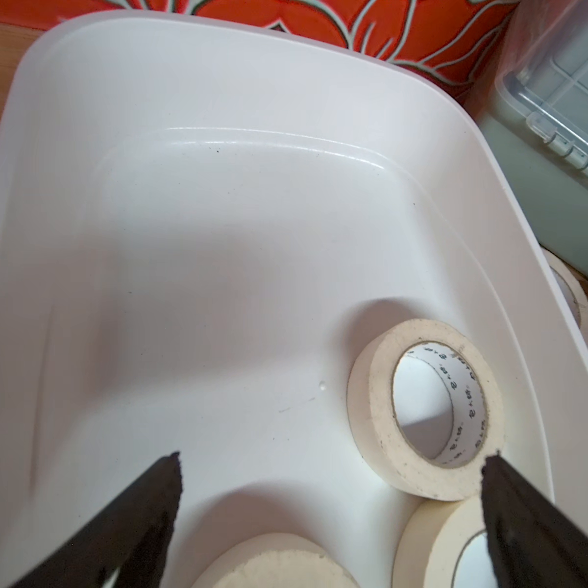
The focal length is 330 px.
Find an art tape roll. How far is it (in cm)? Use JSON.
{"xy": [447, 476], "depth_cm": 21.5}
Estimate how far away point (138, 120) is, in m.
0.25
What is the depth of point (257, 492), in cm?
20.6
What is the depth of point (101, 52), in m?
0.21
